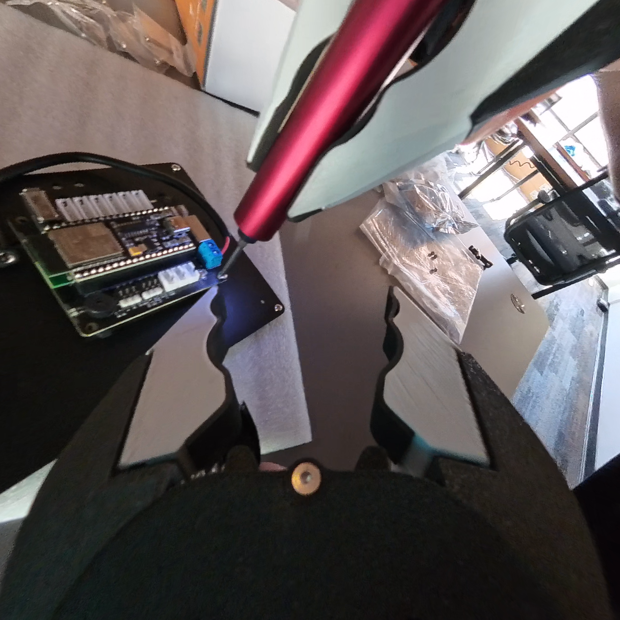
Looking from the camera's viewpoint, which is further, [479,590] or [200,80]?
[200,80]

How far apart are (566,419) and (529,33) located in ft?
8.488

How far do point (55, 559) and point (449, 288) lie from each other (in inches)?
14.19

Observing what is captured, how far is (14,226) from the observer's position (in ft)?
0.347

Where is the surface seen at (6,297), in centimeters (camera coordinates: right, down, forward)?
(-12.9, -0.5, 11.0)

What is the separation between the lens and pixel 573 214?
1526 mm

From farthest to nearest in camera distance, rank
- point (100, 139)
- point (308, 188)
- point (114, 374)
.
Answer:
1. point (100, 139)
2. point (114, 374)
3. point (308, 188)

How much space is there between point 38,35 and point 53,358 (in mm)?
242

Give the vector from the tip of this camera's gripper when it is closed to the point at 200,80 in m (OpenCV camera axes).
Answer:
(-0.106, -0.208, 0.099)

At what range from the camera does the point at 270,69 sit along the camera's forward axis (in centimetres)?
25.3

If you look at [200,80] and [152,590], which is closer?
[152,590]

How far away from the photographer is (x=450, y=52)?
0.070m

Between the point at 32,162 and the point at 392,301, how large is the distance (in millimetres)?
192

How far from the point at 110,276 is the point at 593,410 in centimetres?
311.0

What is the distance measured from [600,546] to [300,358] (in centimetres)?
24.3

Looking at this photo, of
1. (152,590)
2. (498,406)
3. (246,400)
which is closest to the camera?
(152,590)

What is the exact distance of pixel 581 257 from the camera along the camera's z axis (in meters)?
1.576

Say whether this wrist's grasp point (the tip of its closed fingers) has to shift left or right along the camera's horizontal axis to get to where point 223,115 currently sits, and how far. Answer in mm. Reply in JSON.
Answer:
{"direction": "left", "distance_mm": 82}

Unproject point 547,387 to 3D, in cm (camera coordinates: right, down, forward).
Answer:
(172.4, 55.9, 188.8)

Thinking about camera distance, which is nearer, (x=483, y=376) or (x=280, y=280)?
(x=483, y=376)

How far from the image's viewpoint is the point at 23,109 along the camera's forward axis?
0.156 m

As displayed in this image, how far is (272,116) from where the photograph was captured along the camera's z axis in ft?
0.298

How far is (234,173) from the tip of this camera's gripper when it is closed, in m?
0.140

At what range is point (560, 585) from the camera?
42 millimetres

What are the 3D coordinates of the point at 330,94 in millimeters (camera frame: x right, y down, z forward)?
(6, -64, 78)

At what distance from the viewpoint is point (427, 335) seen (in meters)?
0.096

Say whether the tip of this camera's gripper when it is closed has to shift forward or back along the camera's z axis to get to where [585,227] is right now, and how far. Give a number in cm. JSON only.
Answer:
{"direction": "forward", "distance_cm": 136.4}
